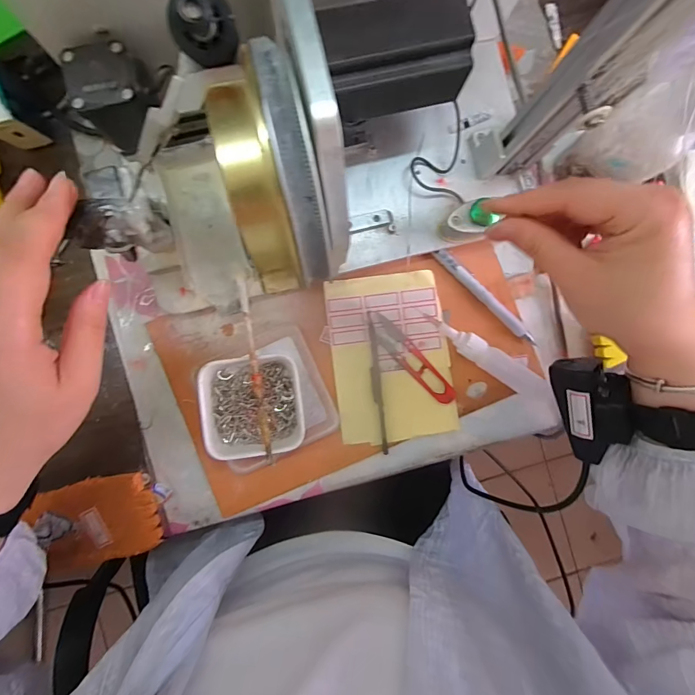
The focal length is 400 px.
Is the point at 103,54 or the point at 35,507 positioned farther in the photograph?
the point at 35,507

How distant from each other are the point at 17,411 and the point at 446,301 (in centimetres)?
32.9

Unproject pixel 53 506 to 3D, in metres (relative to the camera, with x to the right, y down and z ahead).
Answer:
(-0.254, 0.136, 0.342)

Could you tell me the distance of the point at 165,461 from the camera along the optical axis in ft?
1.174

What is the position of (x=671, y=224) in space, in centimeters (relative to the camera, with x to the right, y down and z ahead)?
(16.0, -6.1, 19.6)

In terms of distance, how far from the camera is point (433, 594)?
28.5 centimetres

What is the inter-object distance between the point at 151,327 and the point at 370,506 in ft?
1.324

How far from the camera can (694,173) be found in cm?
37.1

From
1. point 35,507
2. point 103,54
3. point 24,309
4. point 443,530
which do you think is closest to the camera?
point 24,309

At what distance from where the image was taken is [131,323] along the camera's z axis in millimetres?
358

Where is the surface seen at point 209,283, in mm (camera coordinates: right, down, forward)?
(-118, -55, 337)

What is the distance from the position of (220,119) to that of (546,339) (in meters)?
0.343

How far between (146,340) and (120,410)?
6.5cm

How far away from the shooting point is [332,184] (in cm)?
17.9

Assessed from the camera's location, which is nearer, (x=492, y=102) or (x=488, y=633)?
(x=488, y=633)

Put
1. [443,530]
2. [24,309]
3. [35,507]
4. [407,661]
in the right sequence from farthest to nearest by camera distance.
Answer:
[443,530]
[35,507]
[407,661]
[24,309]

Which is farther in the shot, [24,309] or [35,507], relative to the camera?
[35,507]

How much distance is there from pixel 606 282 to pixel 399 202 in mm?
187

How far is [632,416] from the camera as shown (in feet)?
0.840

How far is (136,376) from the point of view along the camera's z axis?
0.357m

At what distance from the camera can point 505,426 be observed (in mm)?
378

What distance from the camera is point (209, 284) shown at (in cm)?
33.7

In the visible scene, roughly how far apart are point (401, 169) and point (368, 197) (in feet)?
0.134
